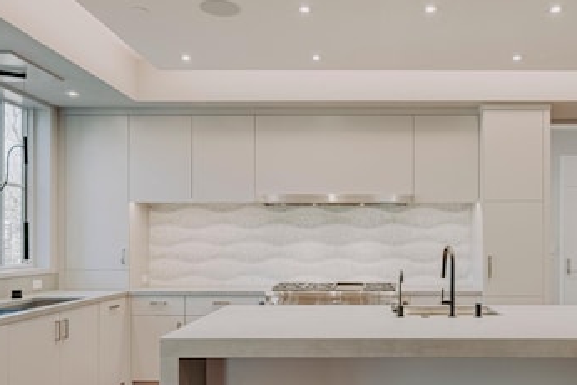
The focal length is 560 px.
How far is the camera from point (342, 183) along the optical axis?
504 cm

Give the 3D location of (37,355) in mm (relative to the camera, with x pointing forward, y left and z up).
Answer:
(3701, 1565, -1037)

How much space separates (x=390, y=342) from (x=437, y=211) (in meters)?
3.17

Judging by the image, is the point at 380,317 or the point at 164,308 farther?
the point at 164,308

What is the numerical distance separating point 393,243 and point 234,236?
1.50 meters

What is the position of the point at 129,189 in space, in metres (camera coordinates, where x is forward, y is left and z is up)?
(5.26, 1.40, 0.01)

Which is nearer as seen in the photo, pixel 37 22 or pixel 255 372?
pixel 255 372

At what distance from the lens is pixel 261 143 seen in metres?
5.16

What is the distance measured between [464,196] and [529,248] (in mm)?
716

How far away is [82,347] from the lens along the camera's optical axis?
4258 millimetres

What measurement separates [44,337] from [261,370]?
1792 millimetres

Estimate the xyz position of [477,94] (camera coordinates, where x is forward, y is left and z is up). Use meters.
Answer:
(4.71, -1.61, 0.83)

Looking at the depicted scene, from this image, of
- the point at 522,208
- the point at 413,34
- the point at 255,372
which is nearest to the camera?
the point at 255,372

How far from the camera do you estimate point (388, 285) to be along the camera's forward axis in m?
4.86

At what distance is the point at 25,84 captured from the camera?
4.60 meters

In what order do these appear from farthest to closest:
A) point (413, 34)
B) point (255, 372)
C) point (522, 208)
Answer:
point (522, 208) > point (413, 34) > point (255, 372)

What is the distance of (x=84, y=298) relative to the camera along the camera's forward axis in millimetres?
4396

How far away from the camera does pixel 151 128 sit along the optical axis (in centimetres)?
529

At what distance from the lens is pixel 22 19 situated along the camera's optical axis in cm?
349

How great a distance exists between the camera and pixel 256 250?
212 inches

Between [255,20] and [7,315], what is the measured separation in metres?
2.24

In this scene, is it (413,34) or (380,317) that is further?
(413,34)

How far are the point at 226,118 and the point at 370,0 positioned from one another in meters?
2.36
